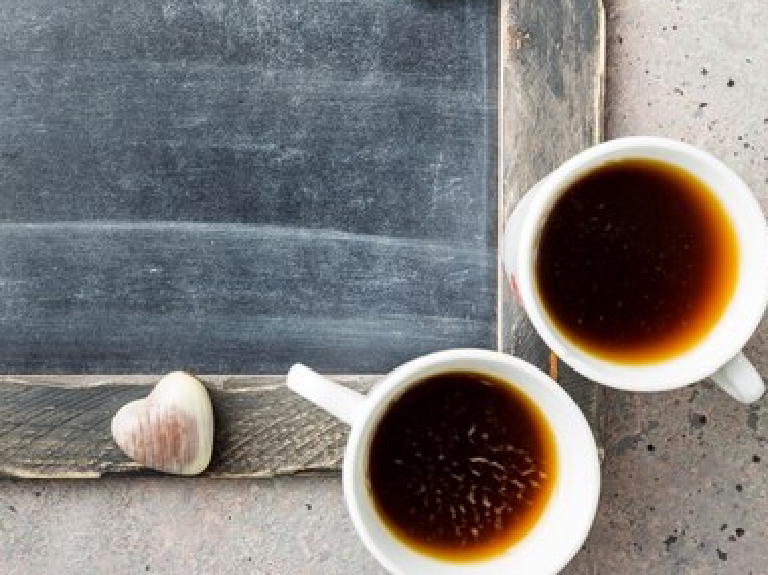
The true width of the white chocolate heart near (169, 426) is 28 mm.
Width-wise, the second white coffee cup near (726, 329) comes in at 69 mm.
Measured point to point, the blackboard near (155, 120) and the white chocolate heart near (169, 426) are 91 mm apart.
